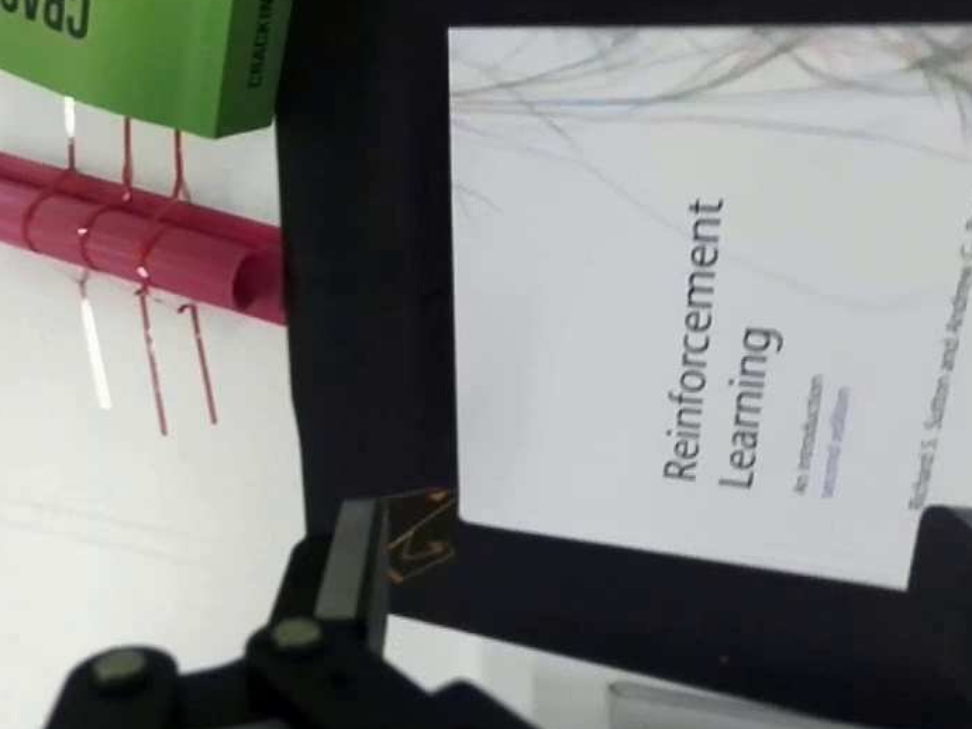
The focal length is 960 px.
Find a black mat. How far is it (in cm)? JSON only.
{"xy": [371, 262], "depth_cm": 39.4}
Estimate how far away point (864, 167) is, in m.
0.318
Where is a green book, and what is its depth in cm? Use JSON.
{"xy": [61, 10], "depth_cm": 33.8}
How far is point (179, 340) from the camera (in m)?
0.451
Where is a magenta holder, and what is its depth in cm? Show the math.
Pixel: (104, 216)
Opposite edges: (90, 269), (116, 182)
Size in the image = √((116 - 90)² + (269 - 182)²) = 91 px
Real size ≈ 4.2 cm
Depth = focal length × real size / size in the image = 960 × 4.2 / 91 = 44.3 cm
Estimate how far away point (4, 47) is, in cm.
35.4
